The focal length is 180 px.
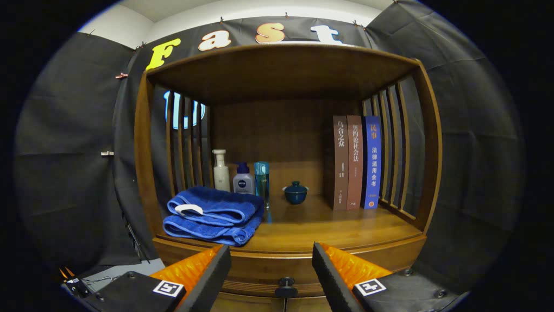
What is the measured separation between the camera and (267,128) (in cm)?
59.8

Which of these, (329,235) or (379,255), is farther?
(329,235)

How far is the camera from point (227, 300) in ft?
0.695

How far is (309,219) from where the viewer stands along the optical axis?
0.370m

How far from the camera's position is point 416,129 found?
732 mm

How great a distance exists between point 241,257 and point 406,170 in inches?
15.12

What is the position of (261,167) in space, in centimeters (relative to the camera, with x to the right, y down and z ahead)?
(-4.0, 3.4, 45.9)

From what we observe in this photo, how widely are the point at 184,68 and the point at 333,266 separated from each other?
0.392 metres

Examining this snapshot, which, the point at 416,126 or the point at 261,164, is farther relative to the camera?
the point at 416,126

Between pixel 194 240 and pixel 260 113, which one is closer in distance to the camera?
pixel 194 240

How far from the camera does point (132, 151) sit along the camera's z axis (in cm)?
89.3

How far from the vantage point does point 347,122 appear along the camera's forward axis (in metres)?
0.406

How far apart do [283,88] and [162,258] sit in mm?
559

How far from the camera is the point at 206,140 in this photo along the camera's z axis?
22.41 inches

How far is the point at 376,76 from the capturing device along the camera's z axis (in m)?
0.320

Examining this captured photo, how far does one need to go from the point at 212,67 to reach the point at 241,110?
0.315m

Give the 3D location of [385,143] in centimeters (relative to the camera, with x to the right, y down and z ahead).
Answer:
(29.1, -4.5, 41.1)

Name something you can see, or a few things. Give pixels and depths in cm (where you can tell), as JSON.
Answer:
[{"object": "small lidded teal cup", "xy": [295, 192], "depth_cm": 46.3}, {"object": "small dark knob", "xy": [286, 285]}, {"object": "folded blue towel", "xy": [213, 214], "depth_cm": 29.6}, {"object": "tabletop", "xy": [344, 230], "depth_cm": 29.8}, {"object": "white pump bottle", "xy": [220, 170], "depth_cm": 48.0}, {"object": "drawer", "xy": [268, 274], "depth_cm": 22.9}]
